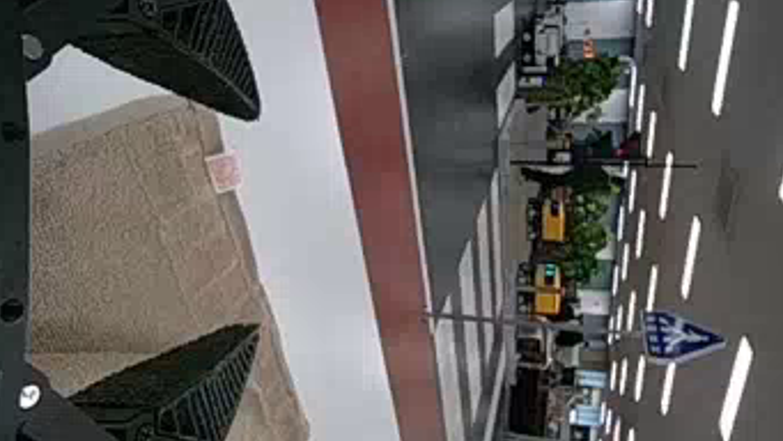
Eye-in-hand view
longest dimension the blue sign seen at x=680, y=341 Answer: 0.50 meters
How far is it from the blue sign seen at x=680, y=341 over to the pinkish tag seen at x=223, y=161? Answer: 3.39 meters
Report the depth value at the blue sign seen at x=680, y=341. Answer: 3.17 meters
